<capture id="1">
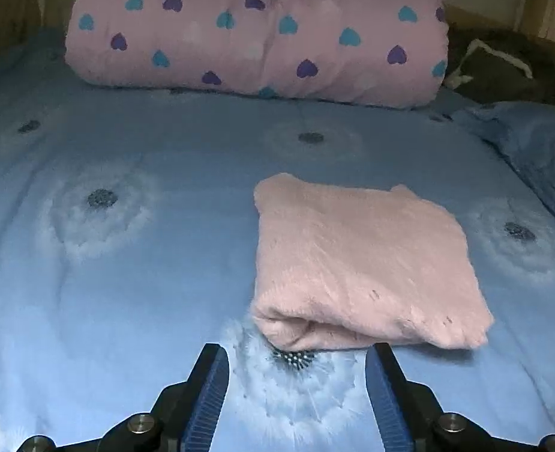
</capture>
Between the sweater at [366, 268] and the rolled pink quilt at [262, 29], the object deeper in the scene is the rolled pink quilt.
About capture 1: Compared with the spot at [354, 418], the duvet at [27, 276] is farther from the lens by 3.0 in.
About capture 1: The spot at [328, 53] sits 25.9 in from the camera.
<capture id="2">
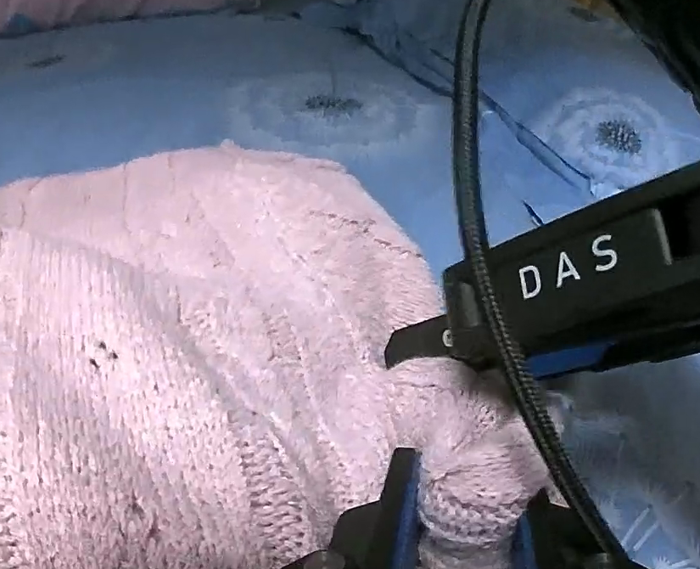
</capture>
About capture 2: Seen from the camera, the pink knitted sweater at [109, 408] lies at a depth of 4.2 in.
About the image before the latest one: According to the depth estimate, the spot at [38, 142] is 22.2 in from the camera.
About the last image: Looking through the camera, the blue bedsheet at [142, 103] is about 15.6 in away.
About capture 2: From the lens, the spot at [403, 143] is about 15.1 in away.
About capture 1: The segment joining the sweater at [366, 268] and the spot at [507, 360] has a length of 7.4 in.
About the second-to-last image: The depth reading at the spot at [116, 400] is 10.0 in.
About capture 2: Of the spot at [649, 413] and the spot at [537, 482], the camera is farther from the spot at [649, 413].
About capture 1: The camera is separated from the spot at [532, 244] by 18.0 in.
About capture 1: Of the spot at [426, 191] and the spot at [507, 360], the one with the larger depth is the spot at [426, 191].
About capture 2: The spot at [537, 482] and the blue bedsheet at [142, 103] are 16.4 in apart.
